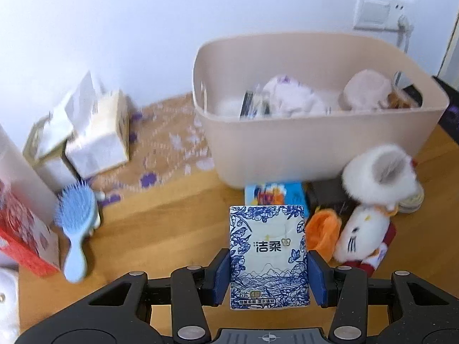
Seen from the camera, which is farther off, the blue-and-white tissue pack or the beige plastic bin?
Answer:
beige plastic bin
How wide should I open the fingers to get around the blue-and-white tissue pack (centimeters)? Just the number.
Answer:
4.0
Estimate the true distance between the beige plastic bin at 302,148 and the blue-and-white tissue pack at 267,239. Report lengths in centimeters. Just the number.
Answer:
13.4
